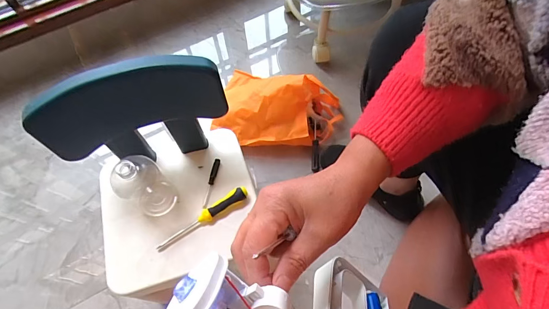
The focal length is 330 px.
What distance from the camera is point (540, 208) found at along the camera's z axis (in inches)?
8.29

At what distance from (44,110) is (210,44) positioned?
3.508ft

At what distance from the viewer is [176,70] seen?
41.1cm

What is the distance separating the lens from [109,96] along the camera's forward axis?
1.385 ft

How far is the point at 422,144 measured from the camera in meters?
0.282

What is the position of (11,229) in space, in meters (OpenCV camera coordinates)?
(-0.614, 0.174, 0.760)

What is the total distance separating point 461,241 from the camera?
48.8cm

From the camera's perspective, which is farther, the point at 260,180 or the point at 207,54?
the point at 207,54

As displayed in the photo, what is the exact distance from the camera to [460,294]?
43.9cm

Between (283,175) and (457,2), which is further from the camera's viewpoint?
(283,175)

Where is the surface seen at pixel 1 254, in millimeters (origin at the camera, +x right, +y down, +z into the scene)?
(-621, 228, 741)

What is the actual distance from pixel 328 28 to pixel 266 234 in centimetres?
76.5

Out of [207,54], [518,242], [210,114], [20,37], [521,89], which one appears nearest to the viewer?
[518,242]

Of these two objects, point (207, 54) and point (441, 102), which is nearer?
point (441, 102)

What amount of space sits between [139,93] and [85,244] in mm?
496

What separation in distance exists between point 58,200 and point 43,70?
1.564 ft

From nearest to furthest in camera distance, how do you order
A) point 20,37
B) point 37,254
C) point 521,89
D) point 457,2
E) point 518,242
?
1. point 518,242
2. point 521,89
3. point 457,2
4. point 37,254
5. point 20,37

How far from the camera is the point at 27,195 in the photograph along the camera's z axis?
797 mm

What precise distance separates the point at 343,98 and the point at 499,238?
2.298ft

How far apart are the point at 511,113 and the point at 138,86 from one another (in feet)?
1.355

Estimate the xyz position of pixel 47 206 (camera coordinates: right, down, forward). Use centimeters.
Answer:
(-54.7, 12.7, 78.8)

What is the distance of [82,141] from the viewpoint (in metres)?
0.459

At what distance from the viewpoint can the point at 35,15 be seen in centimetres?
92.5
